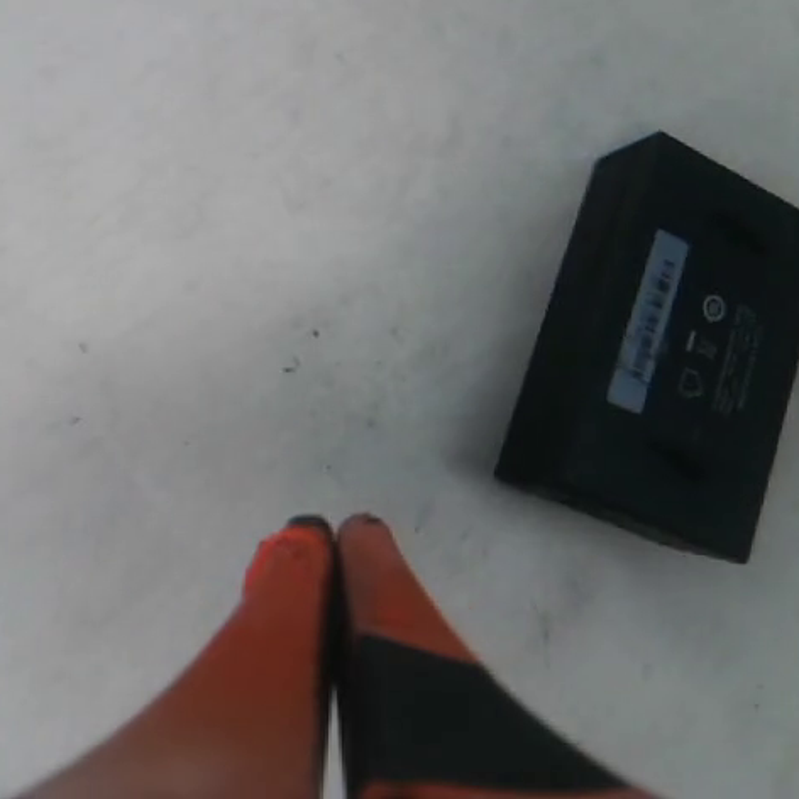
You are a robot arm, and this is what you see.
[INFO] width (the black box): 0.05 metres
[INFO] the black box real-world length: 0.08 metres
